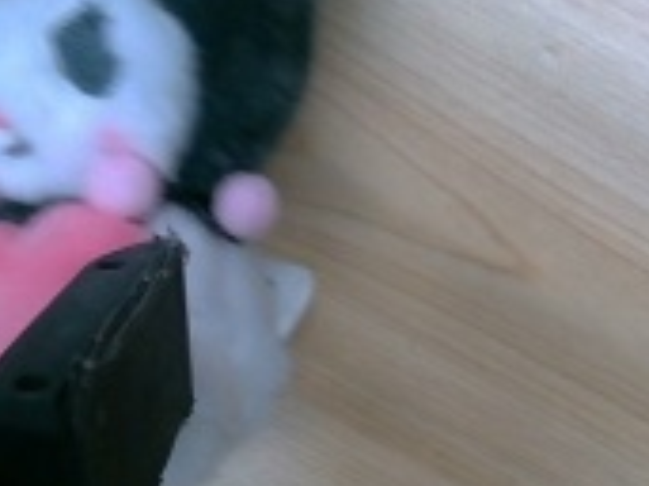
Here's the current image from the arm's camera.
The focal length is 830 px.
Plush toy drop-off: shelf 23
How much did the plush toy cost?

Can't tell from the photo.

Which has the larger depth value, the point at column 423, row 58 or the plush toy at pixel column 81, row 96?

The point at column 423, row 58.

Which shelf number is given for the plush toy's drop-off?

The plush toy should go to shelf 23.

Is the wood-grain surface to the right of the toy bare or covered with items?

Bare.

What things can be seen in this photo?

A plush toy with pink pom-poms on a wood-grain surface, and part of a black gripper.

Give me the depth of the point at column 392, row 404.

~15.7 cm.

